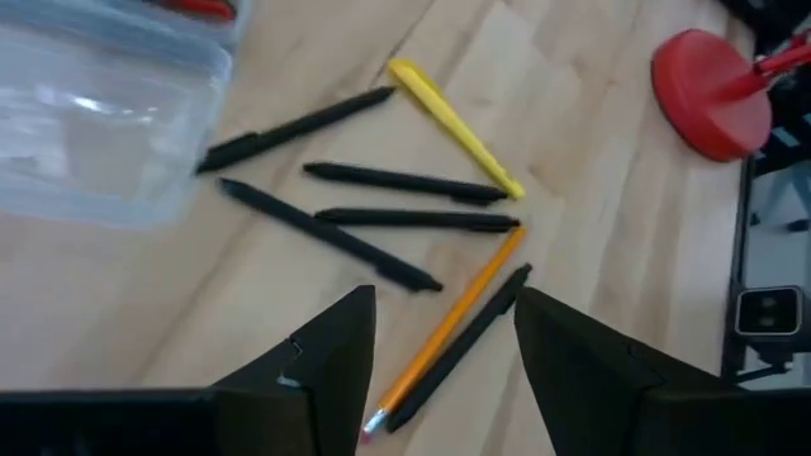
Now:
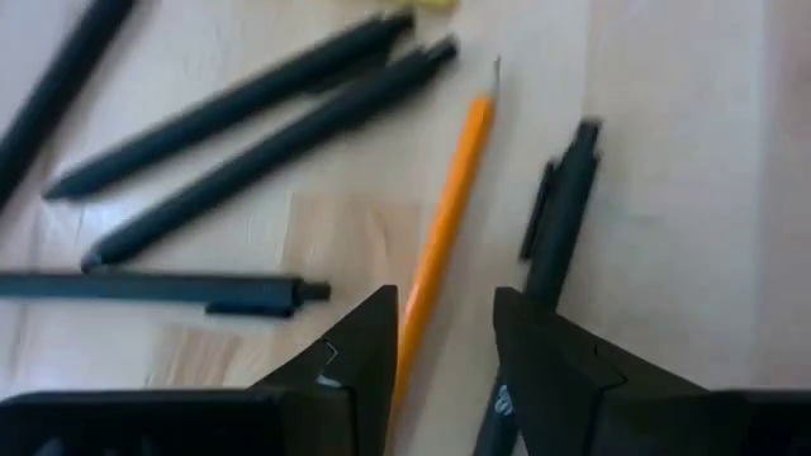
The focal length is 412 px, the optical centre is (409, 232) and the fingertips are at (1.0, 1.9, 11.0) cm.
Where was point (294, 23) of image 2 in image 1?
[451, 162]
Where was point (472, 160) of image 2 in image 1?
[504, 259]
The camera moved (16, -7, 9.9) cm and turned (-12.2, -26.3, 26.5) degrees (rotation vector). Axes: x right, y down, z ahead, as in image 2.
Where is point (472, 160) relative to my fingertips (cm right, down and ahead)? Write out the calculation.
In image 1: (504, 259)
Lens distortion: small
Without the rotation = (504, 259) rotated by (12.2, 26.3, -26.5) degrees = (723, 57)
Shift in x = 723 - 472 = 251 px
Pixels from centre = 723 - 409 = 314 px
Depth = (focal length · move right - pixels from centre · move ahead) / shift = (412 · 16 - 314 · 9.9) / 251 = (6592 - 3108.6) / 251 = 3483.4 / 251 = 13.9 cm
Right of the camera = (x - centre x) · depth / focal length = (472 - 409) · 13.9 / 412 = 2.1 cm
Down from the camera = (y - centre y) · depth / focal length = (160 - 232) · 13.9 / 412 = -2.4 cm
Offset = (right, down, depth) - fingertips = (2.1, -2.4, 13.9) - (1.0, 1.9, 11.0) = (1.1, -4.3, 2.9) cm
Is that point where the fingertips would close? no
